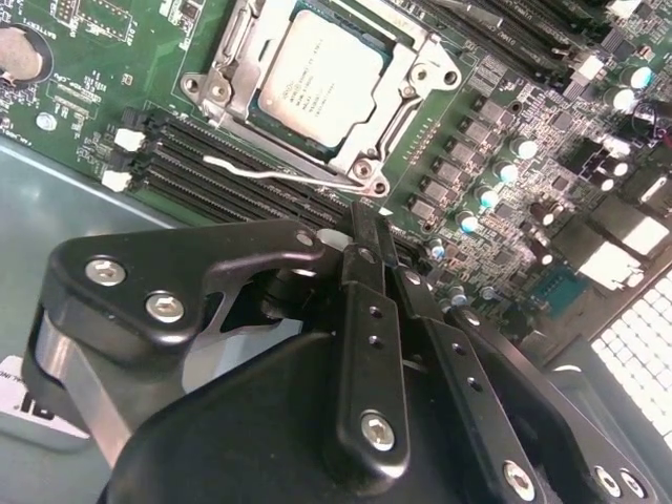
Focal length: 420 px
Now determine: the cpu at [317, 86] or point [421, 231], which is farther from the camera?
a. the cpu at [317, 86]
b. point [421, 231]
b
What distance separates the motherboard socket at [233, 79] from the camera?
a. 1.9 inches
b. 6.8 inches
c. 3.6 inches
b
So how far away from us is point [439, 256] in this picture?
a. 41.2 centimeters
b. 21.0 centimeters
b
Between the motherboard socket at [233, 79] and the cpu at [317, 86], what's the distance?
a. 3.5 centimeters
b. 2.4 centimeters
a
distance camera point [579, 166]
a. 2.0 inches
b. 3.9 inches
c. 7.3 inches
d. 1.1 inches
c
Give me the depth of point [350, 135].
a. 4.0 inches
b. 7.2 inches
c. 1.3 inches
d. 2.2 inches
b
